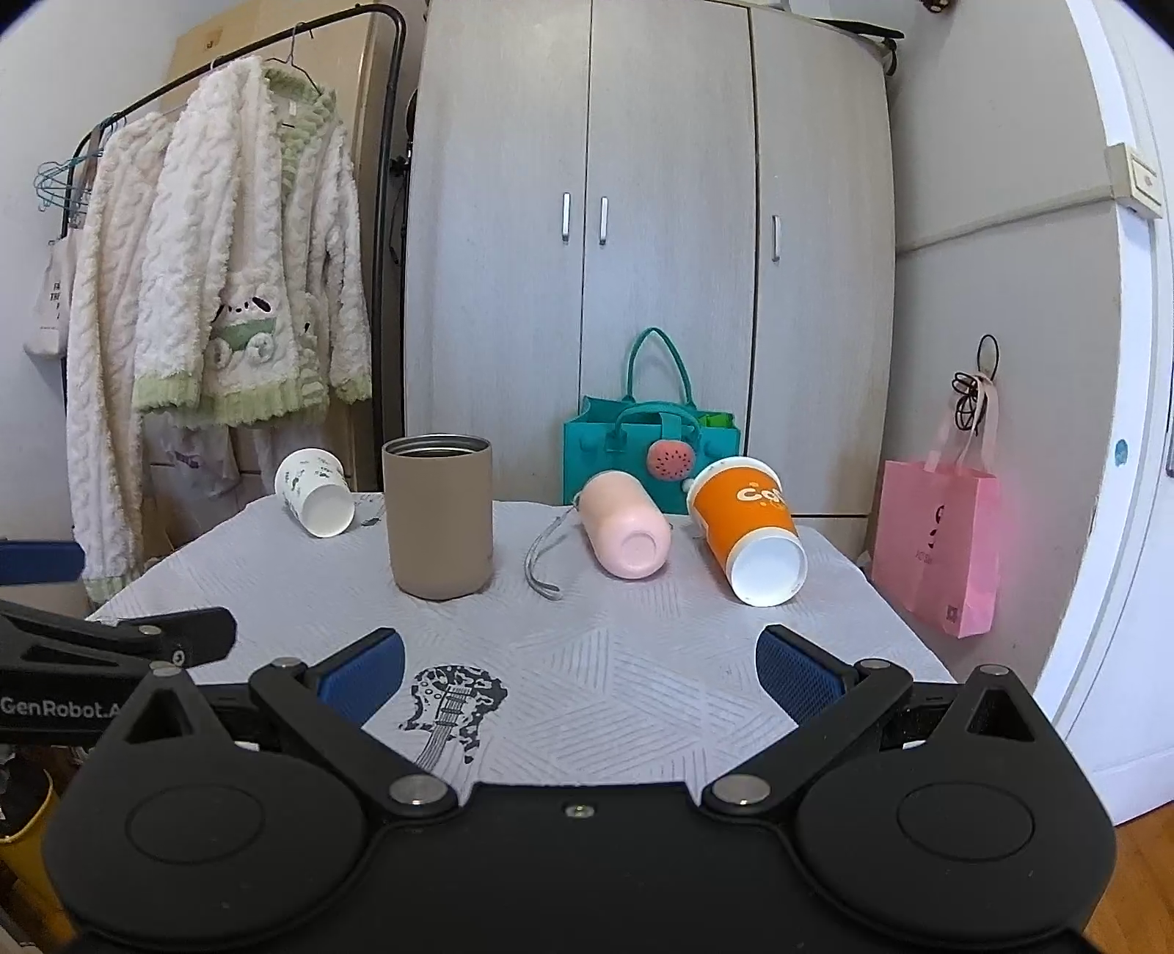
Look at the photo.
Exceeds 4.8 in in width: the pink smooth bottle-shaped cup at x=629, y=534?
no
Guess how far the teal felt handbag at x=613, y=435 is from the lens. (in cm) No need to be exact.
88 cm.
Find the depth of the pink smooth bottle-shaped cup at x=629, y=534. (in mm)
398 mm from the camera.
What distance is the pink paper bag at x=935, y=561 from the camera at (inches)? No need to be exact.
31 in from the camera.
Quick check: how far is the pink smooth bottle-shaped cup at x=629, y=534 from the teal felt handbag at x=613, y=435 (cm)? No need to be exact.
That's roughly 50 cm.
